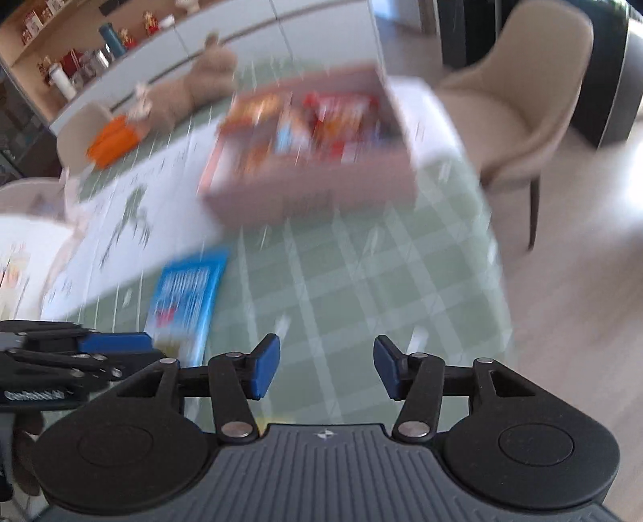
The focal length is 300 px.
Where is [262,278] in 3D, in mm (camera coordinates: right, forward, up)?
(-56, 266, -7)

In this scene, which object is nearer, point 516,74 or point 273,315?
point 273,315

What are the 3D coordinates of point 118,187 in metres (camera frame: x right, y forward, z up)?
(-0.397, 0.461, 0.161)

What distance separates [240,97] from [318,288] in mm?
285

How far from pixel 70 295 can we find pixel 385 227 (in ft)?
1.556

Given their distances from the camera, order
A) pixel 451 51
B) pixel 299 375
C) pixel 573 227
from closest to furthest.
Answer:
1. pixel 299 375
2. pixel 573 227
3. pixel 451 51

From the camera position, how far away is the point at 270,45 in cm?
102.5

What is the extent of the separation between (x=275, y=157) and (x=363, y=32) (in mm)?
1307

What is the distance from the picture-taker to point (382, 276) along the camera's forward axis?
238 millimetres

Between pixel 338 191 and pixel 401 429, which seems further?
pixel 338 191

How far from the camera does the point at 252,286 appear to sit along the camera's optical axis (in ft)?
0.869

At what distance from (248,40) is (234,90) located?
0.816 metres

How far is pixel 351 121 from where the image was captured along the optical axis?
281mm

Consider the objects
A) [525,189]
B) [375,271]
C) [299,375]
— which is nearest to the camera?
[299,375]

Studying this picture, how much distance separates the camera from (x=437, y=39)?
6.798ft

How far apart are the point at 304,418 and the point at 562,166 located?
1.648m

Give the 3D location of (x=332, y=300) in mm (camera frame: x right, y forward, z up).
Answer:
(6, 239, -24)

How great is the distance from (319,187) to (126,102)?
1.384 meters

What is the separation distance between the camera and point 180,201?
0.364 m

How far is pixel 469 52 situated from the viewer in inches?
57.44

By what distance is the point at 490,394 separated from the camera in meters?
0.066

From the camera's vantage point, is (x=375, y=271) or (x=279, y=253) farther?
(x=279, y=253)

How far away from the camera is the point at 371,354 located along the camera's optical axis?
0.690 ft
